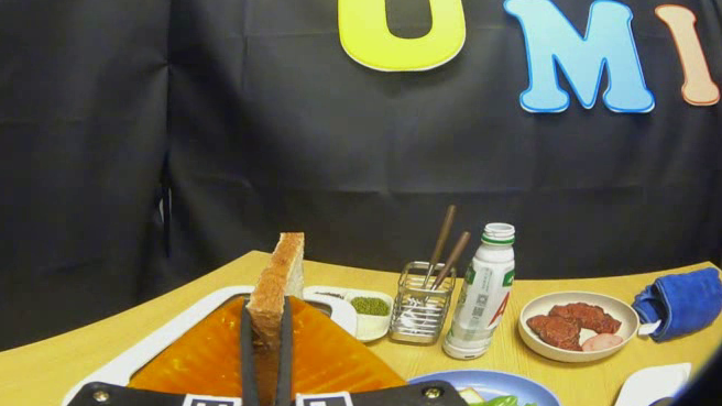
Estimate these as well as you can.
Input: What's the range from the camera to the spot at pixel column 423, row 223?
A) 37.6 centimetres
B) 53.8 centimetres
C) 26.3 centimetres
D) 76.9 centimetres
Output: D
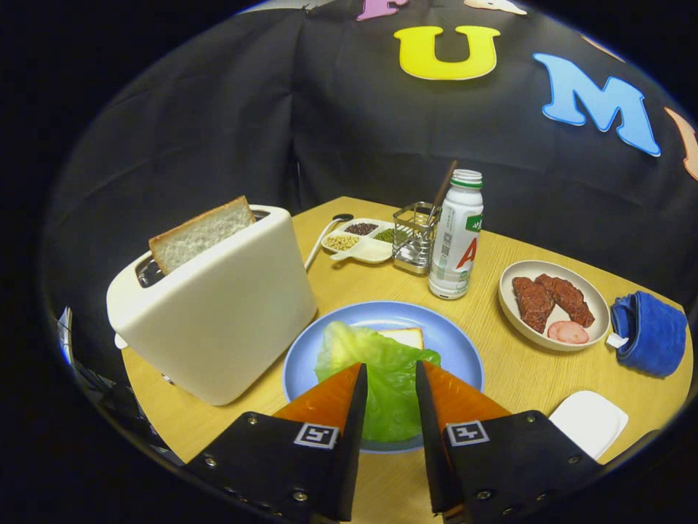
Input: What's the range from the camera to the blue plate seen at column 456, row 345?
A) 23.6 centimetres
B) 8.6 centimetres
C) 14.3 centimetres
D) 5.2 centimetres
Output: A
